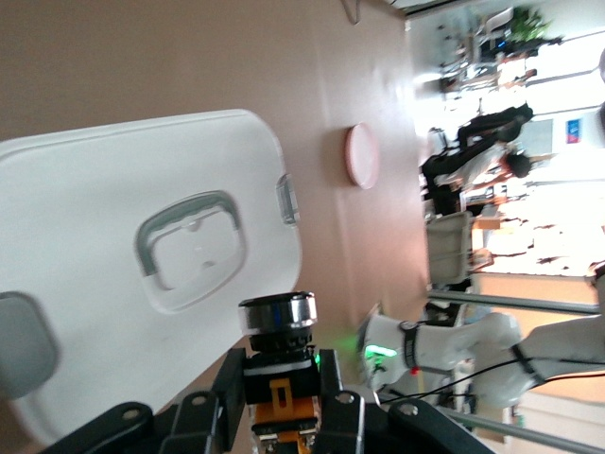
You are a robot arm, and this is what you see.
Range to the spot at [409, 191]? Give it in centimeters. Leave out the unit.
141
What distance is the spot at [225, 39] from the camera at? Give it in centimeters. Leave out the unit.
58
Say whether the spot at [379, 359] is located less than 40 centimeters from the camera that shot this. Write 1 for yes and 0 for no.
0
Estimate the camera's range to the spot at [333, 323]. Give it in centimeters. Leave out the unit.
90
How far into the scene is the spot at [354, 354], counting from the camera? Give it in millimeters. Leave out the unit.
1003
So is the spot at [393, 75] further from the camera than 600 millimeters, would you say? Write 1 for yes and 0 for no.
1
